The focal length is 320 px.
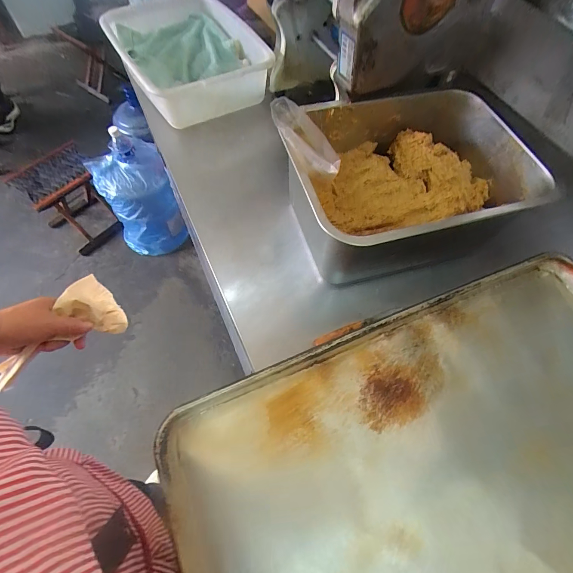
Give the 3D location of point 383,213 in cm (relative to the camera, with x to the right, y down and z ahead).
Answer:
(16.0, -12.1, 52.7)

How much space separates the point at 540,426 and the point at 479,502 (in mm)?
123

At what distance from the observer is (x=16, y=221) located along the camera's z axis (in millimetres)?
1459

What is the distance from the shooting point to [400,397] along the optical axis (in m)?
0.385

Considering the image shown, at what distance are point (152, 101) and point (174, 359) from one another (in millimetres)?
944

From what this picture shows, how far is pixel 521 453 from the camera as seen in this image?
1.199 feet

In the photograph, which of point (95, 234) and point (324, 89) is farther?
point (95, 234)

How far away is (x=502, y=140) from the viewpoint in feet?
1.657

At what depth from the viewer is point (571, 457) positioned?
368 mm

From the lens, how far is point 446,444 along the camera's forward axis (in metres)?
0.365

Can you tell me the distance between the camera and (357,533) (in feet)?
1.054

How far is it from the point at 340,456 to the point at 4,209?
6.023 ft

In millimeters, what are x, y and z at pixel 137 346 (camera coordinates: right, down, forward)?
(-606, 244, 1296)

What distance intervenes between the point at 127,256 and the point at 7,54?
5.647ft

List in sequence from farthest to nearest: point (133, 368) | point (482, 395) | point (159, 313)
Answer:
point (159, 313) > point (133, 368) > point (482, 395)

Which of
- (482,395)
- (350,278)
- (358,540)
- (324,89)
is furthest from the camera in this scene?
(324,89)

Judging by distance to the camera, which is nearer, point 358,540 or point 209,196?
point 358,540

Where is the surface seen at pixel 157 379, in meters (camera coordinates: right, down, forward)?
(-0.491, 0.355, 1.217)

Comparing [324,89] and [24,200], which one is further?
[24,200]

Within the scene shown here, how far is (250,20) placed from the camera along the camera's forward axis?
776mm

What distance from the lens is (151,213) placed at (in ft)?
4.141

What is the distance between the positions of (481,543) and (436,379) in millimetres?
162

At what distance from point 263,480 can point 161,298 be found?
119.5 cm
